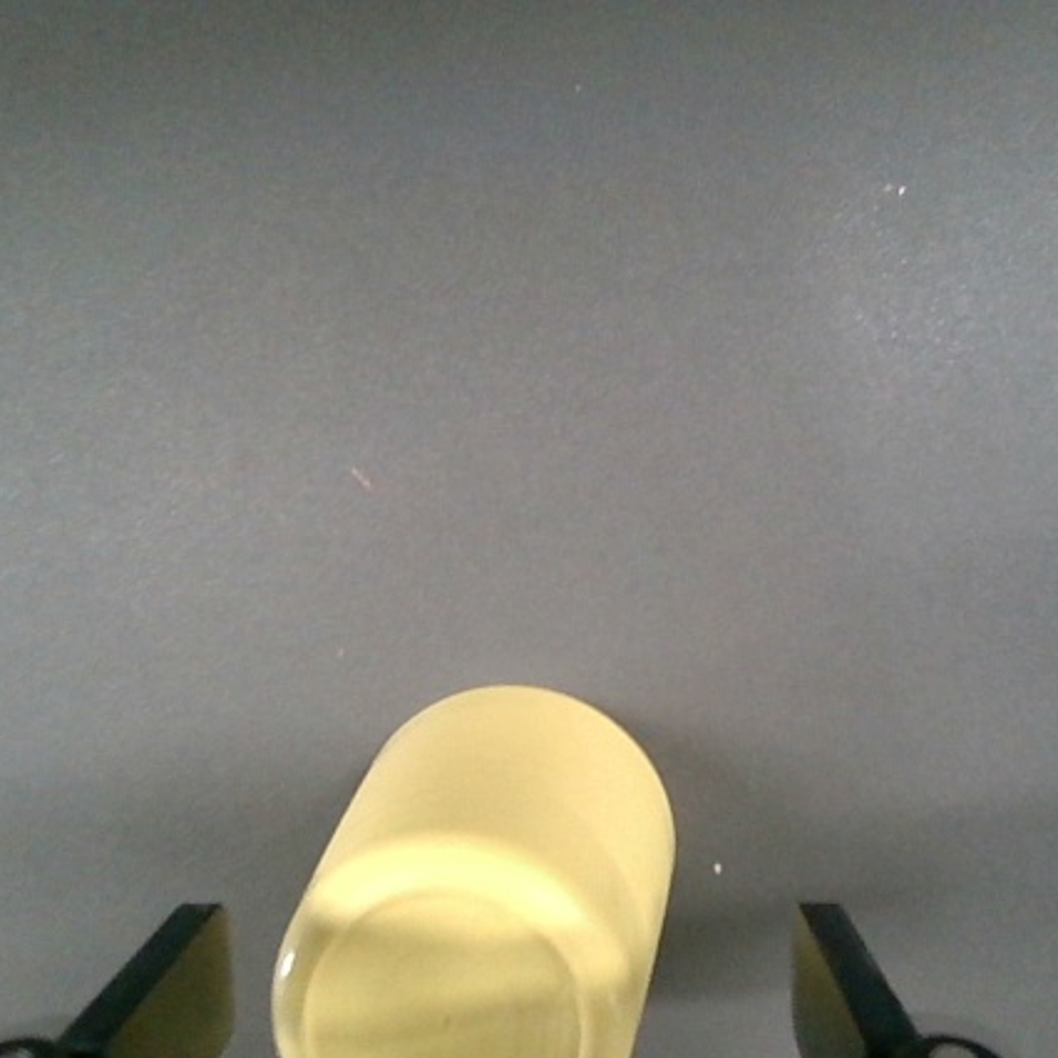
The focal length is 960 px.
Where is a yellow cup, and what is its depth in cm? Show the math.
Position in the image: (463, 969)
Edges: (307, 893), (647, 978)
Size in pixels = sqrt((647 - 307)^2 + (978 - 893)^2) = 350 px
Actual size ≈ 5.5 cm
Distance from the camera = focal length * actual size / size in pixels = 960 * 5.5 / 350 = 15.1 cm
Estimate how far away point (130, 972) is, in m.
0.128
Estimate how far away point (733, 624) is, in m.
0.222
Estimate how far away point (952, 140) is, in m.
0.211
